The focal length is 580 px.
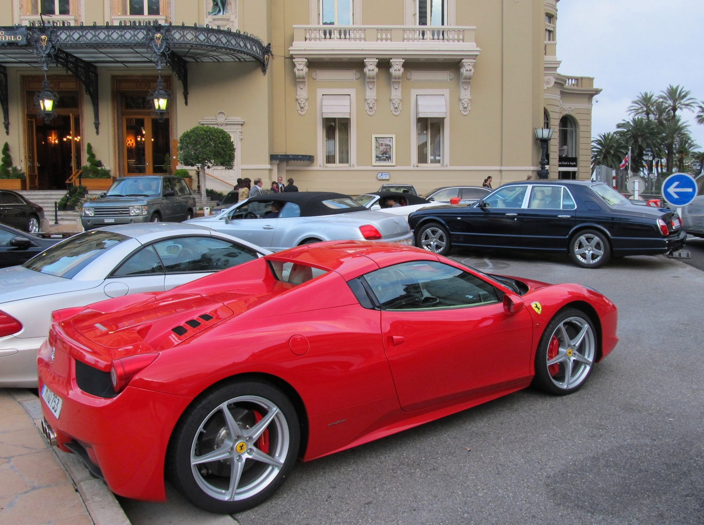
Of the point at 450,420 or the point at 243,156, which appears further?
the point at 243,156

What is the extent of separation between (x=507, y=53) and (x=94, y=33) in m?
17.3

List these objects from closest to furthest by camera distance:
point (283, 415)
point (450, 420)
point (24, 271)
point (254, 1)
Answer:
point (283, 415) → point (450, 420) → point (24, 271) → point (254, 1)

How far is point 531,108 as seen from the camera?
2666 cm

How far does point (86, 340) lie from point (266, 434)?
1.12 metres

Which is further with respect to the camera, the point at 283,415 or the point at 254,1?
the point at 254,1

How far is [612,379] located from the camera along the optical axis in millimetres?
4988

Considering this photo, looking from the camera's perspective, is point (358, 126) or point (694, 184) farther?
point (358, 126)

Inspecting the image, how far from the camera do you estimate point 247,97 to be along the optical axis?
81.5 ft

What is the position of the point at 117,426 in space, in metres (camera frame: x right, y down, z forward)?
(-1.13, 0.79, 2.80)

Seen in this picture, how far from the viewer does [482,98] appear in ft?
87.3

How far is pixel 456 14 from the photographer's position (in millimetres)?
26562

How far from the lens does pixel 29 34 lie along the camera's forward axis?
21.3 metres

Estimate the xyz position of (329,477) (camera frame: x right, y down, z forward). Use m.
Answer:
(-0.13, 1.28, 3.47)

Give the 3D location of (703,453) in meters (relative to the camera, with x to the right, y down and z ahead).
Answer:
(2.21, 1.20, 3.66)

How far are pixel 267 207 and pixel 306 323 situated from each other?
23.5ft

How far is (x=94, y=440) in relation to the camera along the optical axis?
2.87m

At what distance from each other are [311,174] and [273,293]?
77.6 feet

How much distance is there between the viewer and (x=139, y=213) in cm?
1477

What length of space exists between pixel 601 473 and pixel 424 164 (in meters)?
24.3

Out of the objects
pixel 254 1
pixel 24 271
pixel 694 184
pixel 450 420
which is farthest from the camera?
pixel 254 1

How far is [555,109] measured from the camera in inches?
1382

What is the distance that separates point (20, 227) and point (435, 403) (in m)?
16.3
